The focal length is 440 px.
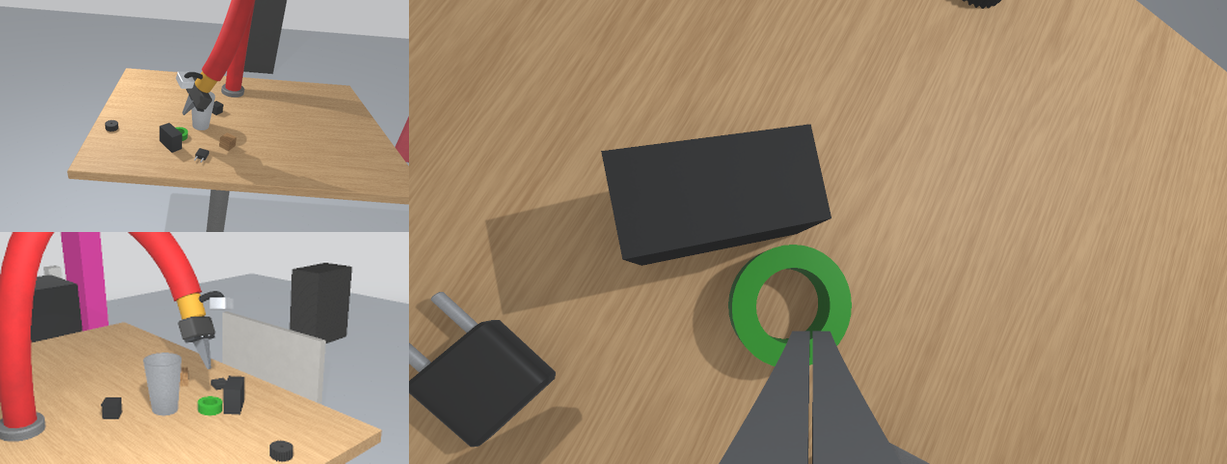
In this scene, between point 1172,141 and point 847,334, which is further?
point 1172,141

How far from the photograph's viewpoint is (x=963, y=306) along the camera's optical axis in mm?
231

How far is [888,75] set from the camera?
0.233m

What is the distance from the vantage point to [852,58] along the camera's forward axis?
0.750ft

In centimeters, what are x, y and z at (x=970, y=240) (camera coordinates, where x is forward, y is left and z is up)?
(23.6, -8.2, -0.4)

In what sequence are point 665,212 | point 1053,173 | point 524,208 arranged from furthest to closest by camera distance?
point 1053,173
point 524,208
point 665,212

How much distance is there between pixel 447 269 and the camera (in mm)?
171

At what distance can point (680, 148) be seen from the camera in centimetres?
14.6

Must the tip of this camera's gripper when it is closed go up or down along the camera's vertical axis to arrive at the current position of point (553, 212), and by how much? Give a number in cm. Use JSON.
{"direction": "up", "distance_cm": 3.6}

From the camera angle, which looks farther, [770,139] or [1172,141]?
[1172,141]

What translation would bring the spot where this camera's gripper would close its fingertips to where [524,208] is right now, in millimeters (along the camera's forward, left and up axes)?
(62, 118, 38)

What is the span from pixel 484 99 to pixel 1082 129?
308 millimetres

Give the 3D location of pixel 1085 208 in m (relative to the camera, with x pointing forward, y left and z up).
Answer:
(0.260, -0.157, 0.014)

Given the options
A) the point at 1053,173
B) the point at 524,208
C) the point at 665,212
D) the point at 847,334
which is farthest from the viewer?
the point at 1053,173

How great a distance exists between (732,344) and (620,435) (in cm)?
5.7

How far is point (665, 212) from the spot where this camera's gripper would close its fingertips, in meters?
0.063

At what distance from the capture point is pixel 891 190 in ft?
0.744

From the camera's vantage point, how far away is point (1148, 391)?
258 mm

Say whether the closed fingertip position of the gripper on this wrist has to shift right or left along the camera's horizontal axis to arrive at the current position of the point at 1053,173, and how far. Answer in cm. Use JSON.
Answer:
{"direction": "right", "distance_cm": 13.8}

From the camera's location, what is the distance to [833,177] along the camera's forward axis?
21.9 centimetres

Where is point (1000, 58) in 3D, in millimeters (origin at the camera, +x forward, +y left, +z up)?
(255, -105, 99)

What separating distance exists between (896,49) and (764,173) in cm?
12.9

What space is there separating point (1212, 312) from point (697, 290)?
314mm

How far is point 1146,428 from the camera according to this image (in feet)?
0.836

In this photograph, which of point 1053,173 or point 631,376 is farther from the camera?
point 1053,173

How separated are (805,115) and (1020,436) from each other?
0.200 m

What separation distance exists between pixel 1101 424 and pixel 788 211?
0.224m
